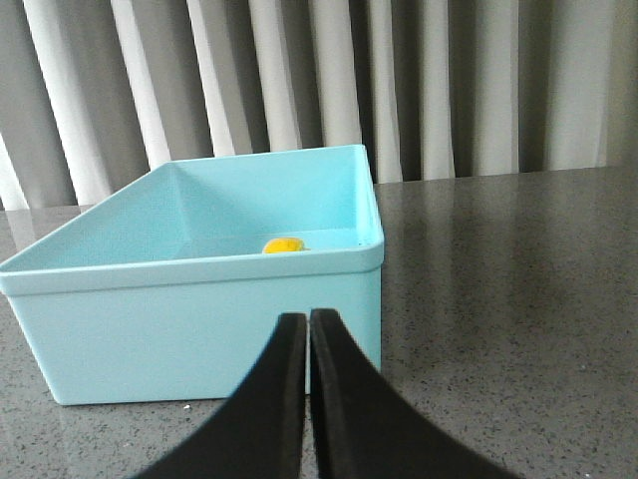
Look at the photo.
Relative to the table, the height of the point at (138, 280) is 10cm.
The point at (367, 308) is 7cm above the table.
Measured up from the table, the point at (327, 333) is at 16cm.
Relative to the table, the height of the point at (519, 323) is 0cm.
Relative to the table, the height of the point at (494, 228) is 0cm.
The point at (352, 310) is 7cm above the table.
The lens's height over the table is 21cm.
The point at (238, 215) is 3cm above the table.
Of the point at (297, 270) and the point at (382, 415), the point at (382, 415) is higher.
